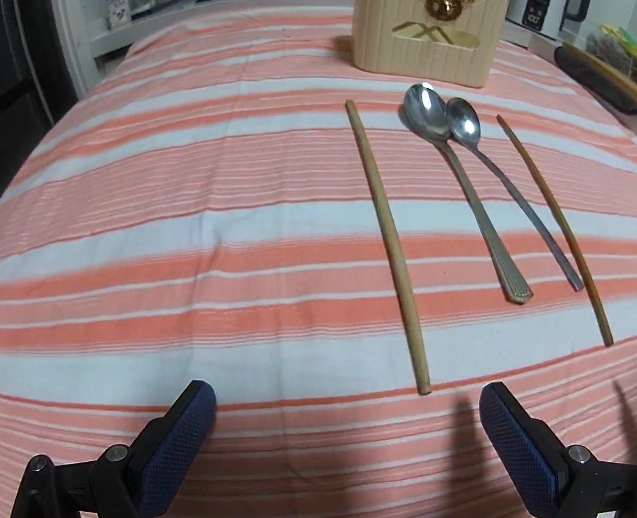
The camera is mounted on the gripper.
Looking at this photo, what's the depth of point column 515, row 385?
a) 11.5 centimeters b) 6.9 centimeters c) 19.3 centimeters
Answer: a)
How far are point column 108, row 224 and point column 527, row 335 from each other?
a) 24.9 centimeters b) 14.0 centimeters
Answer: a)
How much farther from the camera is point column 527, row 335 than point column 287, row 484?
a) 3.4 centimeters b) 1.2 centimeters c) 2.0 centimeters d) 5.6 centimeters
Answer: a)
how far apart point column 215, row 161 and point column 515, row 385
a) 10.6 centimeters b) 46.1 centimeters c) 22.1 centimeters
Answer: c)
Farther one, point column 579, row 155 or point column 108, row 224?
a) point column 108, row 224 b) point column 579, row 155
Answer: b)
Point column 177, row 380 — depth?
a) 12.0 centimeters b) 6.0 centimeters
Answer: a)
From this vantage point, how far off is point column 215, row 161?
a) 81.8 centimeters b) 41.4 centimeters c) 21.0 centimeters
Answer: c)
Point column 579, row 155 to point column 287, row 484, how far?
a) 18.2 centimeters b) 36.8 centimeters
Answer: b)
